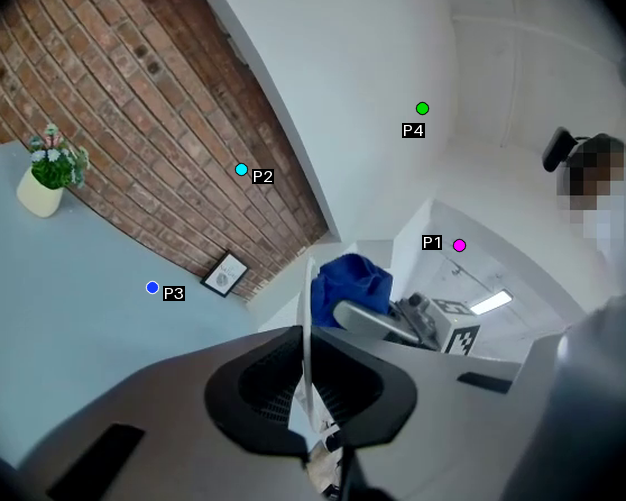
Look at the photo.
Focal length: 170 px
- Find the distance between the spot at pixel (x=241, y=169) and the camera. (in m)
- Roughly 0.549 m.
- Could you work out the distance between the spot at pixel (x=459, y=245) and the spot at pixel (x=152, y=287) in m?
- Roughly 3.207 m.
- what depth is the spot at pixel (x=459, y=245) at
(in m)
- Roughly 2.122 m.
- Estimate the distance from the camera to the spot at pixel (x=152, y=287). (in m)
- Roughly 0.398 m.
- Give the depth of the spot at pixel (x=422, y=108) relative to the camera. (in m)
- Roughly 0.723 m.
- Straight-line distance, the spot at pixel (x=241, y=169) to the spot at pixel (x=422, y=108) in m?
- Roughly 1.071 m.
